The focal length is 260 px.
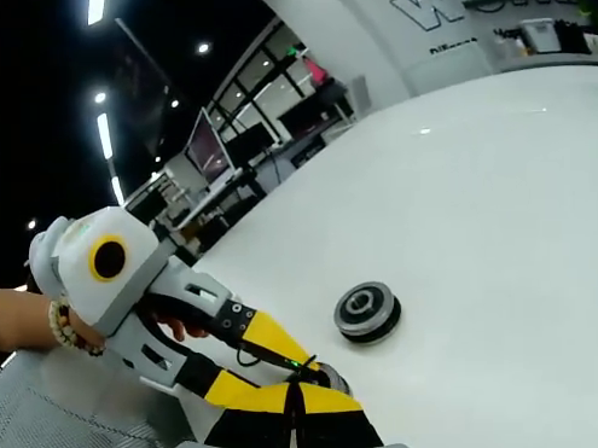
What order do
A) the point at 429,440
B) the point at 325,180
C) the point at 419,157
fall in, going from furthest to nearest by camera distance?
the point at 325,180
the point at 419,157
the point at 429,440

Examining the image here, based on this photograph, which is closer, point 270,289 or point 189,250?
point 270,289

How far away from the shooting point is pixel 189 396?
0.19 metres

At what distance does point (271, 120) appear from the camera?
12.105 feet

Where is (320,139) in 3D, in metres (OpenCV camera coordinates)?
(0.191, -0.750, 2.170)

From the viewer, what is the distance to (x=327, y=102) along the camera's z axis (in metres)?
2.17

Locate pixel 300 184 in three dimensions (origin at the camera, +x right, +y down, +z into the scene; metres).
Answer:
(0.003, -0.099, 0.627)

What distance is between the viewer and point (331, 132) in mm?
1926

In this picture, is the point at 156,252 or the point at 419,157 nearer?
the point at 156,252

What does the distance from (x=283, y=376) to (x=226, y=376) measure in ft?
0.21

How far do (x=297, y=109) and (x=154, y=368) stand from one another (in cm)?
309.9

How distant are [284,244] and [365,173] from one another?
0.611 feet

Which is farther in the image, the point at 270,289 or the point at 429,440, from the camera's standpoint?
the point at 270,289

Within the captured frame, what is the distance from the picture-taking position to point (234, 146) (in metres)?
2.48

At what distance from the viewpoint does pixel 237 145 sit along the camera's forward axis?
8.169ft

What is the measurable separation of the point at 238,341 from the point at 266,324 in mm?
20

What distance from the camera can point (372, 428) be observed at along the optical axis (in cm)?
6.0

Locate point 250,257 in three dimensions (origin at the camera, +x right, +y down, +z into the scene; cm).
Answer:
(-7.9, 5.5, 40.9)

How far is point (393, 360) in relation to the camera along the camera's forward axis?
5.02 inches

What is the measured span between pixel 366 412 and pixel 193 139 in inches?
40.17

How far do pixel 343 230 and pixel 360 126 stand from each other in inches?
27.83

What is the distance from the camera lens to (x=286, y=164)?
2.09m

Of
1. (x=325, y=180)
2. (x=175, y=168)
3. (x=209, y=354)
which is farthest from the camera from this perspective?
(x=175, y=168)
